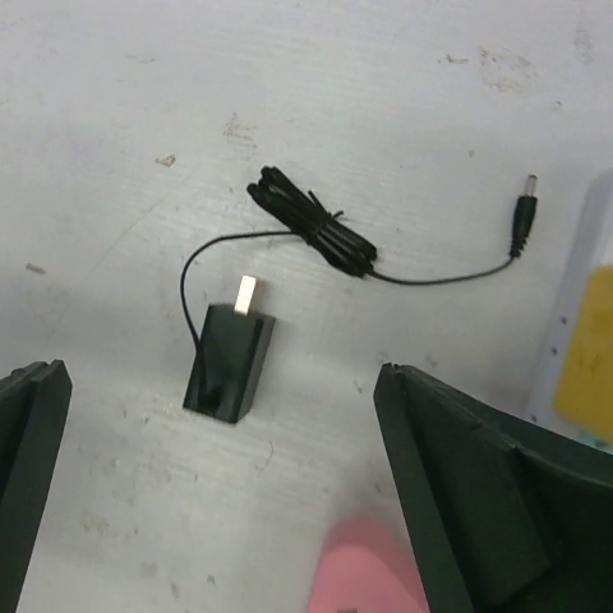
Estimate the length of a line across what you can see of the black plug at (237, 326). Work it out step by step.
Actual size: about 6.5 cm
Edges: (212, 416), (252, 278)
Apparent size = sqrt((252 - 212)^2 + (416 - 278)^2) = 144 px
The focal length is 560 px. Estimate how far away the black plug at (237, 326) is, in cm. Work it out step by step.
Distance from the camera = focal length * actual size / apparent size = 560 * 6.5 / 144 = 25.3 cm
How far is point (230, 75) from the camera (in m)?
0.271
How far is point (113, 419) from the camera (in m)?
0.289
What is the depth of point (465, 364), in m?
0.248
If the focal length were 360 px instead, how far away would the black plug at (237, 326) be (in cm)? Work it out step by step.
Distance from the camera = focal length * actual size / apparent size = 360 * 6.5 / 144 = 16.2 cm
